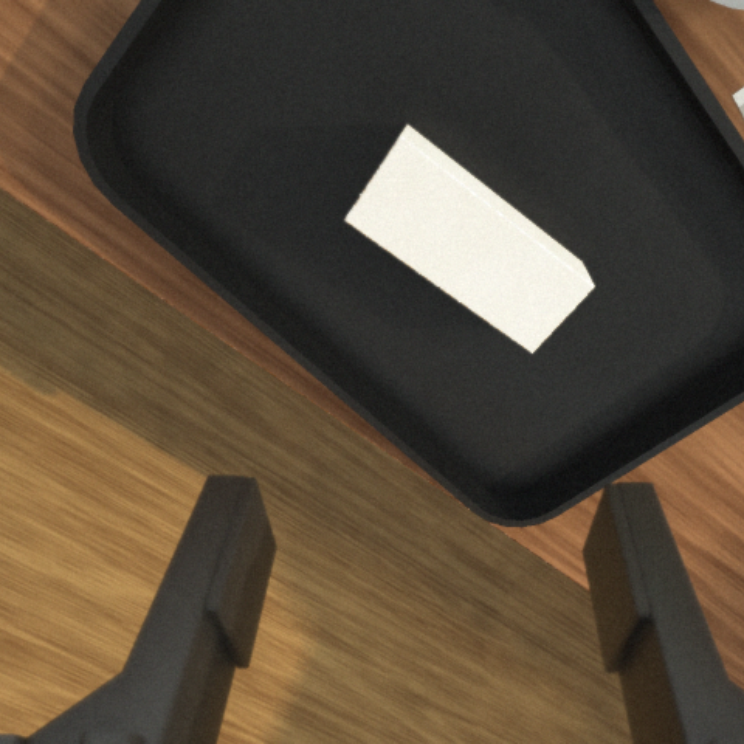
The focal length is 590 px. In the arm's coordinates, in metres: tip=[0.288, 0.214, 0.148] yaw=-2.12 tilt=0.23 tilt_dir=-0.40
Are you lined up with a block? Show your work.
Block: pixel (468, 242)
Going straight down, the gripper lands at: (447, 283)
Offset right in the image: about 0.007 m
Offset up in the image: about 0.023 m
Image right, in the arm's axes = (cos(yaw), sin(yaw)) = (cos(-2.12), sin(-2.12)) = (-0.522, -0.853)
Image up, in the arm's axes = (-sin(yaw), cos(yaw)) = (0.853, -0.522)
Move = offset right * image right + offset up * image up = 0.007 * (-0.522, -0.853) + 0.023 * (0.853, -0.522) = (0.016, -0.018) m
Target = tip + move = (0.288, 0.214) + (0.016, -0.018) = (0.304, 0.196) m
Length of the move = sqrt(0.016^2 + (-0.018)^2) = 0.024 m
Lined up (within 0.02 m)? 0.024 >= 0.02, so no
